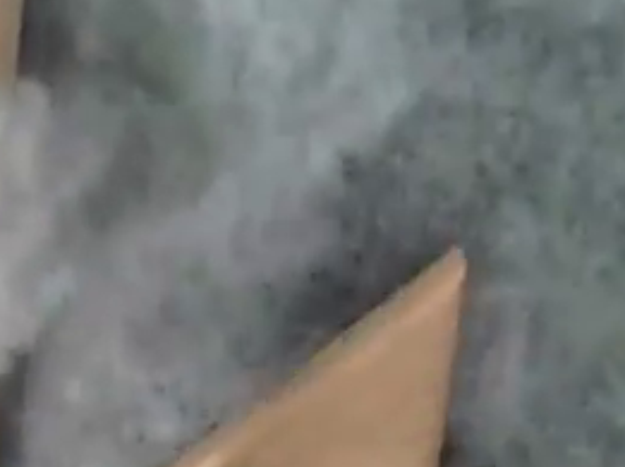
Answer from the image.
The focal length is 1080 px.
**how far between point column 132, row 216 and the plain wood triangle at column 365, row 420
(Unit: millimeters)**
Approximately 32mm.

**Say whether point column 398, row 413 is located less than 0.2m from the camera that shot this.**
yes

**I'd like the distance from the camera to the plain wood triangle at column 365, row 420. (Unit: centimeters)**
It's roughly 11.1cm from the lens.

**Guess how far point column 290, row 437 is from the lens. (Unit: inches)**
The depth is 4.4in.

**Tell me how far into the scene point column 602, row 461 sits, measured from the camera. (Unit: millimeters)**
Roughly 123mm from the viewpoint.

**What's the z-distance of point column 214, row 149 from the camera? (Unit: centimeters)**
Close to 11.0cm.

